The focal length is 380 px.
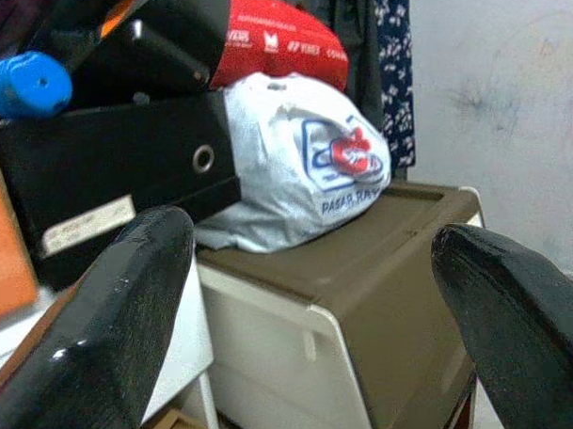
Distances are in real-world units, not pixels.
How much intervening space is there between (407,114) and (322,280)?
1075 millimetres

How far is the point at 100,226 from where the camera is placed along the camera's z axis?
0.969 feet

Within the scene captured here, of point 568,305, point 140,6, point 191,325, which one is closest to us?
point 568,305

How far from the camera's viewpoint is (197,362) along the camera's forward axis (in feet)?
1.405

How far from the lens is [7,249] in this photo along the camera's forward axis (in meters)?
0.254

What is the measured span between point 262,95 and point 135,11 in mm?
217

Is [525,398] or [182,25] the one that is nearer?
[525,398]

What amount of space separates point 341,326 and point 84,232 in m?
0.210

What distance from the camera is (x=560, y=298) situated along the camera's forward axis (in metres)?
0.063

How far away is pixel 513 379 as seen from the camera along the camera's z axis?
7.0 cm

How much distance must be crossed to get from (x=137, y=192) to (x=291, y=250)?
0.198 meters

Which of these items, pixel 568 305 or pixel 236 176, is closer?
pixel 568 305

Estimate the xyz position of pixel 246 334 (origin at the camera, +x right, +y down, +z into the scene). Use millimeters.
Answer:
(-41, 124, 398)

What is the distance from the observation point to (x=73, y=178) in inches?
10.71

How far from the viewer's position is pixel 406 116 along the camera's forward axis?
4.234ft

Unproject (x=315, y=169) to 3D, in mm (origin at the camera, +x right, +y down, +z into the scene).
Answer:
(36, -55, 475)

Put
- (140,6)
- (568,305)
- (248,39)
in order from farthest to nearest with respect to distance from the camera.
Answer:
(248,39) > (140,6) > (568,305)

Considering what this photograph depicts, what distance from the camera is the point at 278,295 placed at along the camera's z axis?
344mm

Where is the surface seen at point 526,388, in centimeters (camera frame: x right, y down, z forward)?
(4.2, 3.0, 6.7)

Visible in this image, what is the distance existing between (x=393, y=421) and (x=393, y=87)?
43.98 inches

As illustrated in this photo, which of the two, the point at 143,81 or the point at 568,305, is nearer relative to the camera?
the point at 568,305

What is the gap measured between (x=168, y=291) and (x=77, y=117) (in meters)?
0.231

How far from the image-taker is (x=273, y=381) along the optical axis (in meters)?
0.400
